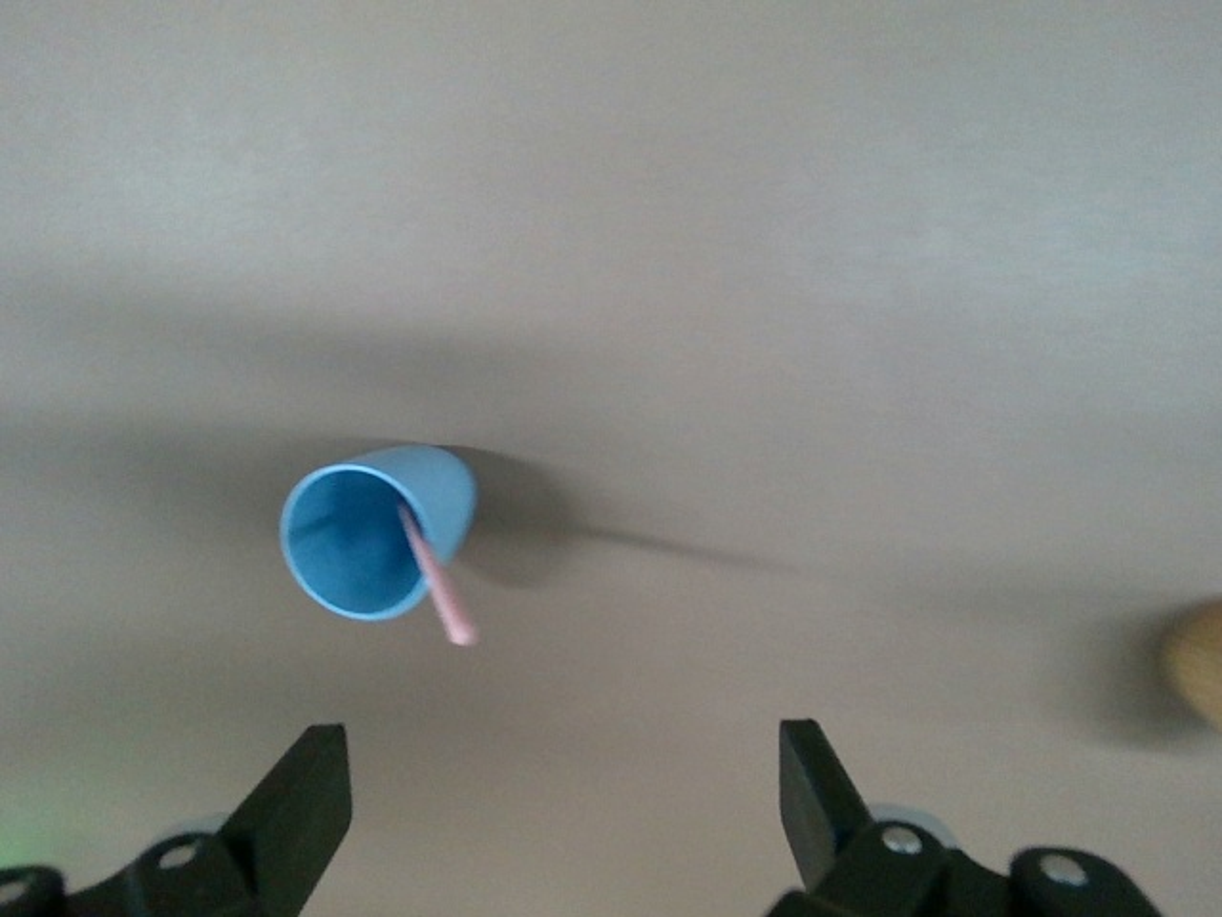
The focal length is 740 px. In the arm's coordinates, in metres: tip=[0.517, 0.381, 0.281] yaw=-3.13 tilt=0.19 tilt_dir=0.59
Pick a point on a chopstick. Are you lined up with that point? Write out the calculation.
Chopstick: at (436, 577)
Where the gripper would land: (667, 461)
Gap right in the image ≈ -0.096 m
Gap up in the image ≈ -0.031 m
Image right, in the arm's axes = (cos(yaw), sin(yaw)) = (cos(-3.13), sin(-3.13)) = (-1.000, -0.012)
Image up, in the arm's axes = (-sin(yaw), cos(yaw)) = (0.012, -1.000)
Move = gap right × image right + gap up × image up = -0.096 × (-1.000, -0.012) + (-0.031) × (0.012, -1.000) = (0.096, 0.032) m
Target = tip + move = (0.517, 0.381) + (0.096, 0.032) = (0.613, 0.413) m
Length of the move = √(0.096² + 0.032²) = 0.101 m
Lined up (within 0.02 m)? 0.101 ≥ 0.02, so no
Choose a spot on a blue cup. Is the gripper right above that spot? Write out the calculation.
Blue cup: at (371, 530)
Where the gripper would land: (667, 461)
Gap right in the image ≈ -0.171 m
Gap up in the image ≈ -0.038 m
Image right, in the arm's axes = (cos(yaw), sin(yaw)) = (cos(-3.13), sin(-3.13)) = (-1.000, -0.012)
Image up, in the arm's axes = (-sin(yaw), cos(yaw)) = (0.012, -1.000)
Move = gap right × image right + gap up × image up = -0.171 × (-1.000, -0.012) + (-0.038) × (0.012, -1.000) = (0.171, 0.040) m
Target = tip + move = (0.517, 0.381) + (0.171, 0.040) = (0.688, 0.421) m
Length of the move = √(0.171² + 0.040²) = 0.176 m
Lined up (within 0.02 m)? 0.176 ≥ 0.02, so no
